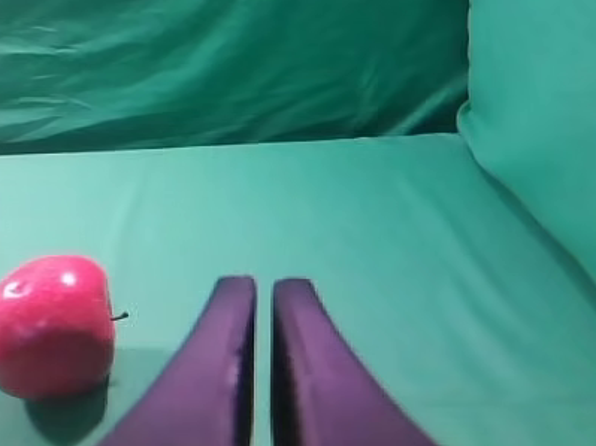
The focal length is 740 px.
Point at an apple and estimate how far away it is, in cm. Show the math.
Position in the image: (47, 330)
Opposite edges: (50, 257), (50, 397)
Apparent span = 397 − 257 = 140 px
Real span ≈ 7.6 cm
Distance from the camera = focal length × real span ÷ apparent span = 740 × 7.6 ÷ 140 = 40.2 cm
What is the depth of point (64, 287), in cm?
40.7
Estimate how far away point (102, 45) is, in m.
0.738
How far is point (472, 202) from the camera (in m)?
0.602
